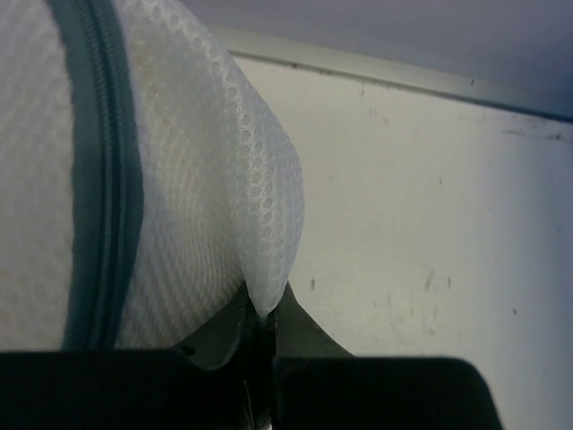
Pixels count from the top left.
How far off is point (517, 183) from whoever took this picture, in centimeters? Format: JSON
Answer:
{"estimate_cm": 28.5}
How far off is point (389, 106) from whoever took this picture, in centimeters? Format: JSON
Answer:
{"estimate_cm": 28.1}
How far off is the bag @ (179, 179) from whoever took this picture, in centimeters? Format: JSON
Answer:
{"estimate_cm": 16.0}
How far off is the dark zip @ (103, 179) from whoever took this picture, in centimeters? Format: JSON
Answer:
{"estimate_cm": 16.4}
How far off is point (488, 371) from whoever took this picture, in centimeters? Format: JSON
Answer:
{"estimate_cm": 24.4}
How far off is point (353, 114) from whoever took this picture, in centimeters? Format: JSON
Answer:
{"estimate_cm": 27.2}
